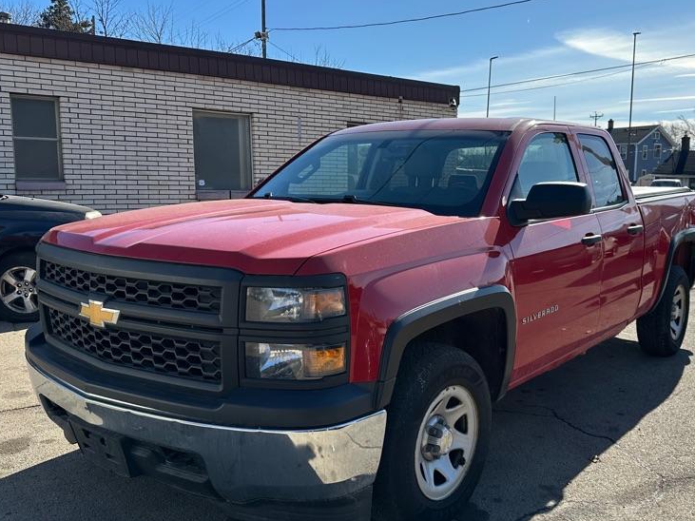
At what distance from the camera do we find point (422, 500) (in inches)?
116

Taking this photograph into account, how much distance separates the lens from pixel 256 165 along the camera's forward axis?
12234 mm

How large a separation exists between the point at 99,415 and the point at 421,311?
1342mm

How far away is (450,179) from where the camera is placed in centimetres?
379

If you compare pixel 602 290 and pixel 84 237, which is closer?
pixel 84 237

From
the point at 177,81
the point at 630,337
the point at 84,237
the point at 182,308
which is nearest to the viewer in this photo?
the point at 182,308

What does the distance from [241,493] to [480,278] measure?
1.40 meters

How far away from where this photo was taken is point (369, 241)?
276 cm

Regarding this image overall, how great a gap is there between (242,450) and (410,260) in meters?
0.99

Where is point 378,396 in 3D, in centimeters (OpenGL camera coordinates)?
(12, -52, -265)

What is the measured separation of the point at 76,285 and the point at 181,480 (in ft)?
3.32

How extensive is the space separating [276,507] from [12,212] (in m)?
5.74

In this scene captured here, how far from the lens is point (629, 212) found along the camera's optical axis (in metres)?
4.81

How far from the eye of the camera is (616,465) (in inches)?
151

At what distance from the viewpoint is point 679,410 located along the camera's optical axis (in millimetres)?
4739

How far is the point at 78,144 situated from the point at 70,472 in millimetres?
7616

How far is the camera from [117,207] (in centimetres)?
1091

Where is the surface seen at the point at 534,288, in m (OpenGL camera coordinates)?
(0.98, -0.15, -3.60)

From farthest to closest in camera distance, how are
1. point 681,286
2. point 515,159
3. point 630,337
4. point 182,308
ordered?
1. point 630,337
2. point 681,286
3. point 515,159
4. point 182,308

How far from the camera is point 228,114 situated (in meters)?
12.0

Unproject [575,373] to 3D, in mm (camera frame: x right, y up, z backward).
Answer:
(1881, -929, -5658)

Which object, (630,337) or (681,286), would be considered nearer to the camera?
(681,286)
